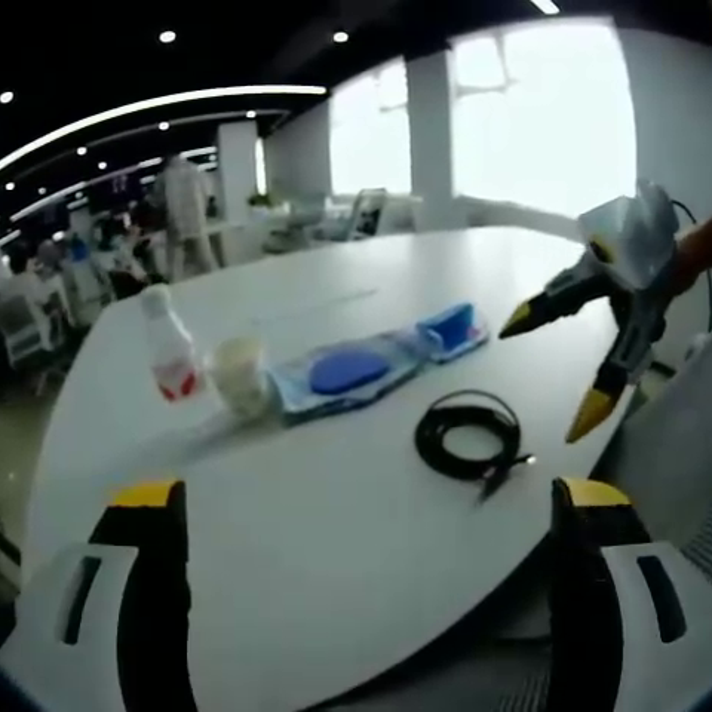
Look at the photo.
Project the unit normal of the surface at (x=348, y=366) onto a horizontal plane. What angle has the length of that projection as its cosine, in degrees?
87 deg
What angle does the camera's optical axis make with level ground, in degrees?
31 deg
